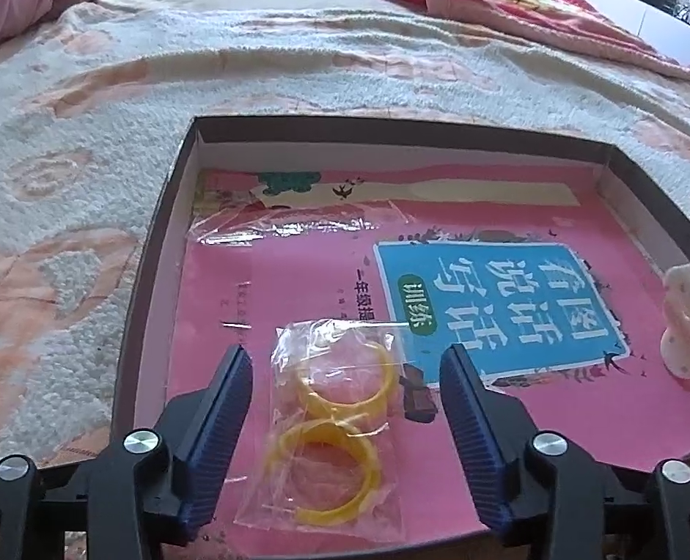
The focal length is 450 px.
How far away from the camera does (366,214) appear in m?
0.245

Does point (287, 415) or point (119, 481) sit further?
point (287, 415)

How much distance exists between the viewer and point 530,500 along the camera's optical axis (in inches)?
2.61

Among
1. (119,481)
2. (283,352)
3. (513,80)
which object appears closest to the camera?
(119,481)

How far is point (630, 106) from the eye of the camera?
46.1 centimetres

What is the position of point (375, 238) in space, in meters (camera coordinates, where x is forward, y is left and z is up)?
(0.231, -0.015, 0.021)

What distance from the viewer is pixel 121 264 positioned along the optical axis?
210 mm

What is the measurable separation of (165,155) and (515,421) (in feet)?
0.899

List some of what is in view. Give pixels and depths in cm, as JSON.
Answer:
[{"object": "tray", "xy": [145, 294], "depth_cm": 15.2}, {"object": "pink book", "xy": [564, 404], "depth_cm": 17.2}]

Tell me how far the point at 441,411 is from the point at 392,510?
0.150 ft

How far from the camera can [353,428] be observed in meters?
0.140

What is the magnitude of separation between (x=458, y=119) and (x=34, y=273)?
337 millimetres

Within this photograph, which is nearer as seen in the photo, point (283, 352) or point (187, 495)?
point (187, 495)

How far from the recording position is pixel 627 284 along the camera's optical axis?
0.232 m

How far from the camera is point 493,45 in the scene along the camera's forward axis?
50.6cm

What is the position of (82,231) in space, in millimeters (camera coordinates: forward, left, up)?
(225, 149, 26)

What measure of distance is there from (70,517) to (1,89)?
47.5 cm

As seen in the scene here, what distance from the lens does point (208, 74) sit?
0.375m
